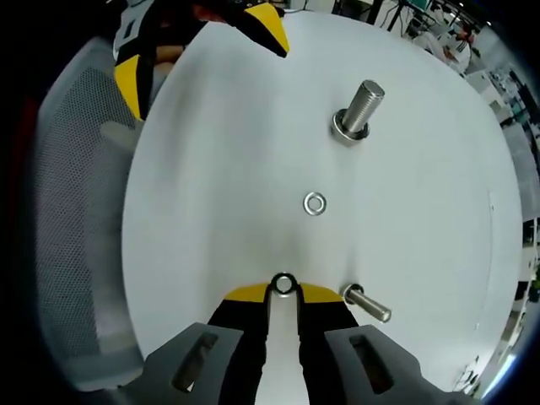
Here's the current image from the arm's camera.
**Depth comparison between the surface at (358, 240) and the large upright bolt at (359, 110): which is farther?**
The surface at (358, 240).

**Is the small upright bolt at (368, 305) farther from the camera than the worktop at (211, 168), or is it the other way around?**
The worktop.

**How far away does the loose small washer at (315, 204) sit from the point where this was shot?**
14.6 cm.

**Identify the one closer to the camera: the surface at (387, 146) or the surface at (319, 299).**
The surface at (319, 299).

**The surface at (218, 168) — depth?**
15.1 cm.

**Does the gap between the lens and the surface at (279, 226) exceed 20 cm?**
No.

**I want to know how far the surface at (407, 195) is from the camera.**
14.7 cm.

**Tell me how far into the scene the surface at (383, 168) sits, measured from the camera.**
15.1 cm.

